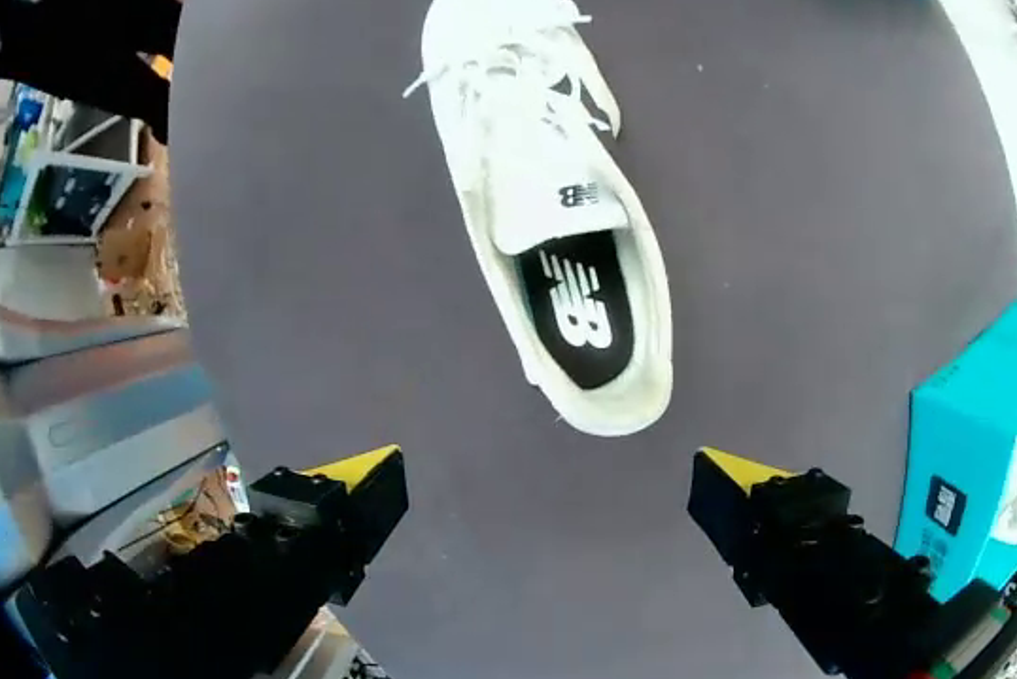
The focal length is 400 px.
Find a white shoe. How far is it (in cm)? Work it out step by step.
Pixel: (566, 208)
Opposite edges: (467, 230), (625, 179)
Span in the image = sqrt((625 - 467)^2 + (230 - 179)^2) = 166 px
Physical span ≈ 7.1 cm
Depth = focal length * physical span / span in the image = 400 * 7.1 / 166 = 17.1 cm
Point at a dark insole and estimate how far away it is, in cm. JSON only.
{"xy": [573, 284], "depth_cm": 22.7}
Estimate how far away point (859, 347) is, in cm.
25.2
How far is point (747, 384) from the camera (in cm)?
26.0
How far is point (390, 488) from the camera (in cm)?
10.3
